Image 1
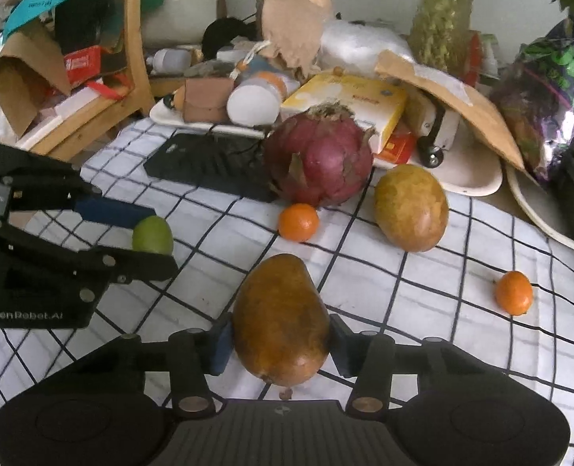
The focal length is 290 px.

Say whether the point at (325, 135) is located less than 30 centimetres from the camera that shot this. yep
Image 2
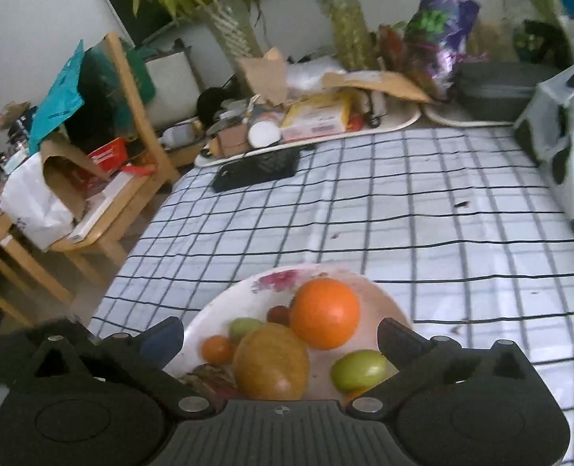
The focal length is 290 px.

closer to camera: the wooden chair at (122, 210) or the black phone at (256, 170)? the black phone
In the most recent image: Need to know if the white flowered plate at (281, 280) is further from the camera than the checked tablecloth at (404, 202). nope
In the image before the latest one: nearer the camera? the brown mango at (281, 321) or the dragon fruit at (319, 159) The brown mango is closer.
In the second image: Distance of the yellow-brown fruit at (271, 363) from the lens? Looks like 17.1 centimetres.
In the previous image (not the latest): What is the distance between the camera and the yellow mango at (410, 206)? Its depth is about 17.6 centimetres.
